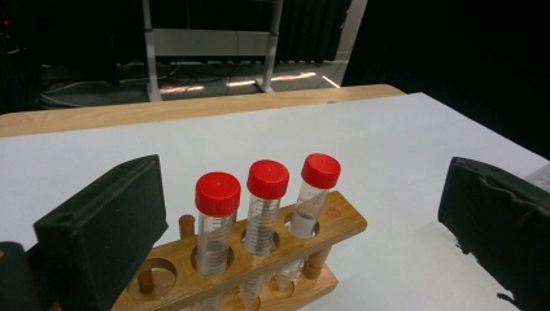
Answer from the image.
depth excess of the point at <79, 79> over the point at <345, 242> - 57.4 in
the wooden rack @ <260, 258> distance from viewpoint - 6.2 in
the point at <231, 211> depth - 5.1 in
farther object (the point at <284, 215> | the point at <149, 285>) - The point at <284, 215>
